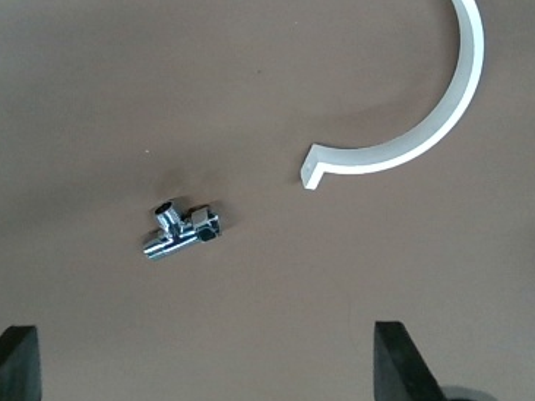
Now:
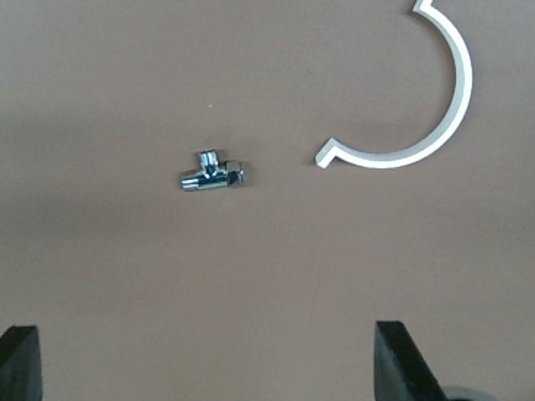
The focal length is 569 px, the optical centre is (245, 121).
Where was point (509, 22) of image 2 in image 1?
out of view
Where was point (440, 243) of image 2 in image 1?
[486, 222]
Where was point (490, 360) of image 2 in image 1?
out of view
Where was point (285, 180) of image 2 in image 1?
[271, 209]
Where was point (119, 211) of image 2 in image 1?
[85, 299]
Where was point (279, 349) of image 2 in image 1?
[325, 381]
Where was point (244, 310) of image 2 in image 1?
[271, 356]
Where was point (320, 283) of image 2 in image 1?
[351, 305]
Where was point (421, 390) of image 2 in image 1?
on the gripper
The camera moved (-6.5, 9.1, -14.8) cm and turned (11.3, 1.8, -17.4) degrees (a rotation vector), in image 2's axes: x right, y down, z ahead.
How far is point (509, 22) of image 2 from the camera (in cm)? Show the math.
In image 1: out of view, so can't triangulate
Depth ≈ 52.2 cm
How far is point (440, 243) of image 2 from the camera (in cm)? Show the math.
In image 1: (486, 222)
Lens distortion: small
Corrected for the turn = (486, 222) rotated by (-11.3, -1.8, 17.4) degrees = (420, 411)
Parallax in y = 411 − 243 = 168 px
Pixels from centre = 411 − 121 = 290 px
Depth = (focal length × move down − pixels from centre × move ahead) / parallax = (569 × 9.1 − 290 × (-14.8)) / 168 = (5177.9 − (-4292)) / 168 = 9469.9 / 168 = 56.4 cm
